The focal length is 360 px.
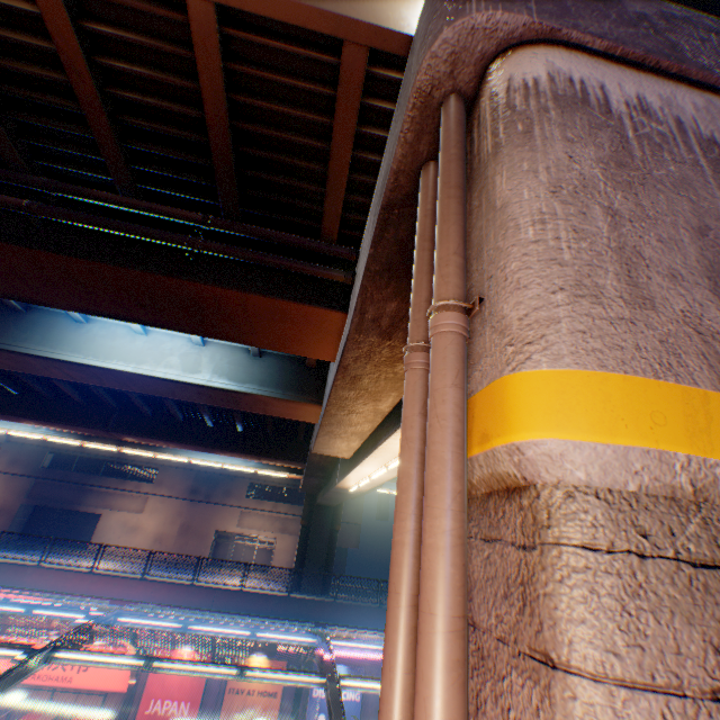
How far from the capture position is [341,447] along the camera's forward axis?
12.3 meters

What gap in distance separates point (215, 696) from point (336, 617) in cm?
633

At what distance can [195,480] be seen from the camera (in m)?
39.0

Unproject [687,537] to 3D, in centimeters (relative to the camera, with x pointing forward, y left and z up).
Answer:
(136, -124, -67)

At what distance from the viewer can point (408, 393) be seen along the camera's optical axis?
8.11 feet

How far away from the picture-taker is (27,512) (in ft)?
119

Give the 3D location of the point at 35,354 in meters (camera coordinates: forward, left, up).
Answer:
(10.38, 9.36, 0.15)

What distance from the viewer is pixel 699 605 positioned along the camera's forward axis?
1.26 m

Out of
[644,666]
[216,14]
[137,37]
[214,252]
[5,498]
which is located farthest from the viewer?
[5,498]

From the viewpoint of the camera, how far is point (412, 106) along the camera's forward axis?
3.18 meters

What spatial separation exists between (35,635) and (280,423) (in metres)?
14.3

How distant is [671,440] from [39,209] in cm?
818

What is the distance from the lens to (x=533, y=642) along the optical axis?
1.35m

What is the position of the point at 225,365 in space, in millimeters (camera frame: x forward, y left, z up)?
(11234, 4195, -158)

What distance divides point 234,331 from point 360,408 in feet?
10.7

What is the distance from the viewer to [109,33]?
14.8 ft

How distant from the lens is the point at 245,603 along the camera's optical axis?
18.5 meters

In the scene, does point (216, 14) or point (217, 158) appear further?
point (217, 158)

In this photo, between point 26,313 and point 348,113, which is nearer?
point 348,113

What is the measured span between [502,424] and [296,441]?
2098 cm

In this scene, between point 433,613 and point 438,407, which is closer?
point 433,613

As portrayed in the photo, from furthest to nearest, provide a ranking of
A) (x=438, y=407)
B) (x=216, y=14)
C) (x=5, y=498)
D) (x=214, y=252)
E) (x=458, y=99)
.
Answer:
1. (x=5, y=498)
2. (x=214, y=252)
3. (x=216, y=14)
4. (x=458, y=99)
5. (x=438, y=407)

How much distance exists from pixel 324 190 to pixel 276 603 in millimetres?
20400
